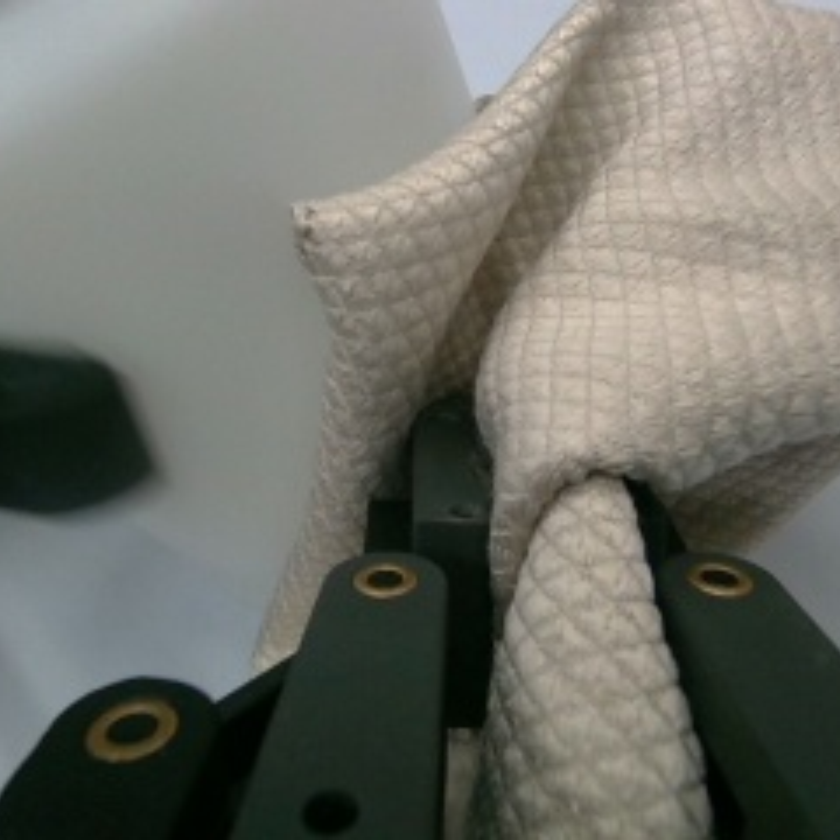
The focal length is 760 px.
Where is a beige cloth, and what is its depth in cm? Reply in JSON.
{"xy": [680, 330], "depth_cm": 8.6}
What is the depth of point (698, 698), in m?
0.06
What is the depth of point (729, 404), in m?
0.08
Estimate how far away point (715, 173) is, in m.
0.09
